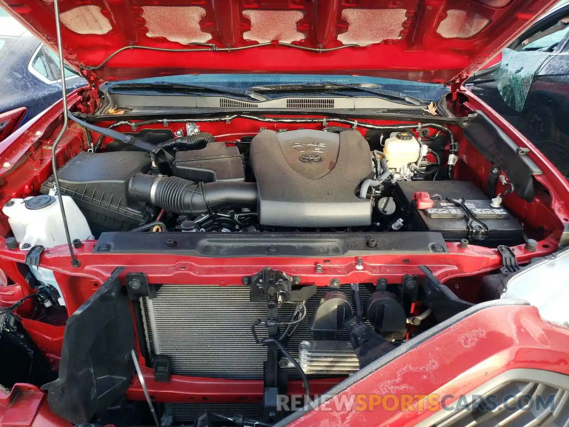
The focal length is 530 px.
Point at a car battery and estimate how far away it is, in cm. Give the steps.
Location: (457, 213)
Edge pixels: (394, 193), (522, 233)
Size in pixels = √((522 − 394)² + (233 − 193)²) = 134 px
Actual size ≈ 35.2 cm
Distance = focal length × actual size / size in pixels = 530 × 35.2 / 134 = 139.2 cm
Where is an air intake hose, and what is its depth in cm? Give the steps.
Location: (190, 194)
Edge pixels: (128, 190), (255, 199)
Size in pixels = √((255 − 128)² + (199 − 190)²) = 127 px
Actual size ≈ 33.5 cm
Distance = focal length × actual size / size in pixels = 530 × 33.5 / 127 = 139.8 cm
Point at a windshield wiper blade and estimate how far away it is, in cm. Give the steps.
Location: (340, 87)
Edge pixels: (249, 88), (426, 102)
Size in pixels = √((426 − 249)² + (102 − 88)²) = 178 px
Actual size ≈ 62.1 cm
Distance = focal length × actual size / size in pixels = 530 × 62.1 / 178 = 184.9 cm
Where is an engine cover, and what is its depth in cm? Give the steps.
Location: (312, 178)
Edge pixels: (253, 168), (370, 201)
Size in pixels = √((370 − 253)² + (201 − 168)²) = 122 px
Actual size ≈ 32.1 cm
Distance = focal length × actual size / size in pixels = 530 × 32.1 / 122 = 139.5 cm
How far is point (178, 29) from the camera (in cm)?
159.5
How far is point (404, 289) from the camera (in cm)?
118.8
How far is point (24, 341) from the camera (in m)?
1.32
